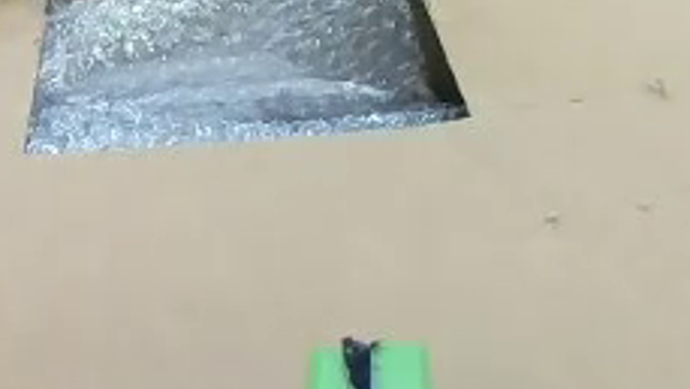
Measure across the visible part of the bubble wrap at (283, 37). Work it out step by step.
True span ≈ 10.5 cm
Edge pixels: (42, 57), (421, 26)
Span in the image = √((421 - 42)² + (57 - 26)²) = 380 px
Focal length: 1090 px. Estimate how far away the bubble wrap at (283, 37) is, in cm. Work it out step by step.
Depth = focal length × true span / span in the image = 1090 × 10.5 / 380 = 30.1 cm
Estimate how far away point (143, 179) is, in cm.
23.0
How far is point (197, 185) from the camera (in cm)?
22.7
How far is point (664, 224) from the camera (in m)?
0.210
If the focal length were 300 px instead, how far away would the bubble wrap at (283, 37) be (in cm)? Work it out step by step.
Depth = focal length × true span / span in the image = 300 × 10.5 / 380 = 8.3 cm
